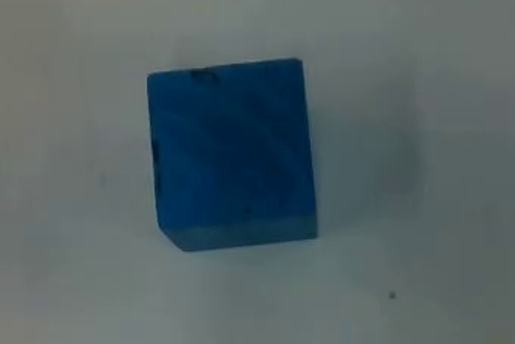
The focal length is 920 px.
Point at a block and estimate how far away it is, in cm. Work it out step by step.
Pixel: (227, 126)
Opposite edges: (153, 163), (310, 148)
Size in the image = sqrt((310 - 153)**2 + (163 - 148)**2) = 158 px
Real size ~ 5.0 cm
Distance = focal length * real size / size in the image = 920 * 5.0 / 158 = 29.1 cm
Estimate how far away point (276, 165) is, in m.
0.289
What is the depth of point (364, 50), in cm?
34.2
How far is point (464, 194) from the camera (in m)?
0.334
